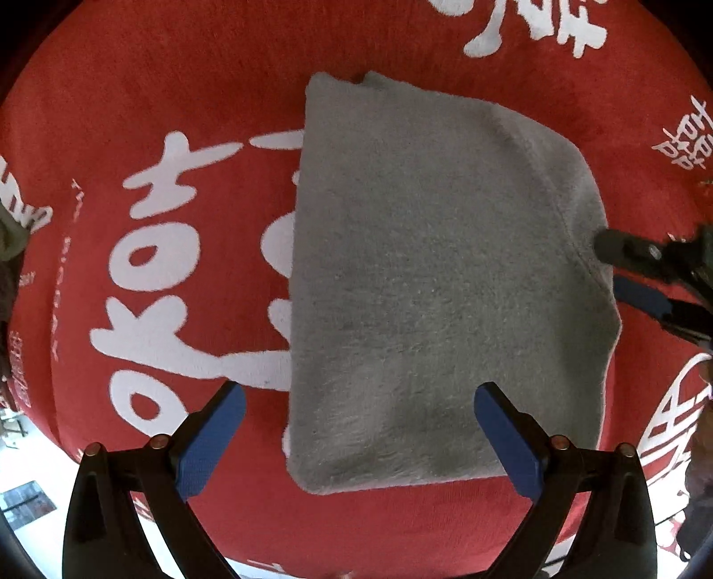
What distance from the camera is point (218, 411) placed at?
85 millimetres

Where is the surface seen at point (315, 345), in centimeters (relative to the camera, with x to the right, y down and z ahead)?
(-2.2, 2.2, 13.9)

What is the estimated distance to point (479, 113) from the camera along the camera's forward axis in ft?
0.571

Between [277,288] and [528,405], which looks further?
[277,288]

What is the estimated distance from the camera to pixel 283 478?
17.3 centimetres

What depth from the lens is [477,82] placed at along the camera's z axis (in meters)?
0.173

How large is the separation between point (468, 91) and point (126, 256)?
0.384m

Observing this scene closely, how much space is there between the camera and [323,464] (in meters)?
0.125

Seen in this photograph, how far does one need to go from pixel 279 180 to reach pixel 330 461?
21.1 cm

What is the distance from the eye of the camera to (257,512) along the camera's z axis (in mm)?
172

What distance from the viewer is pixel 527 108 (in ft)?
0.606

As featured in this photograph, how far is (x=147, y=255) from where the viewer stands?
0.683 feet

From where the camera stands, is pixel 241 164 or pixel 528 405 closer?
pixel 528 405

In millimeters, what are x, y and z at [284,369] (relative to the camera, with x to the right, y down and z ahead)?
(-51, 46, 182)

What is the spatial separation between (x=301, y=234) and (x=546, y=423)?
19.0 centimetres

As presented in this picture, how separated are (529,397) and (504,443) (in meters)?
0.072
